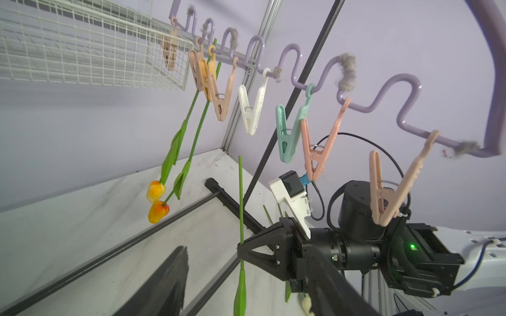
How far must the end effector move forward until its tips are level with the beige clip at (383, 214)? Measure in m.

approx. 0.070m

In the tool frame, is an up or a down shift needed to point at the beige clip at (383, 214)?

down

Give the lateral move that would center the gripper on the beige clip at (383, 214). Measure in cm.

13.4cm to the right

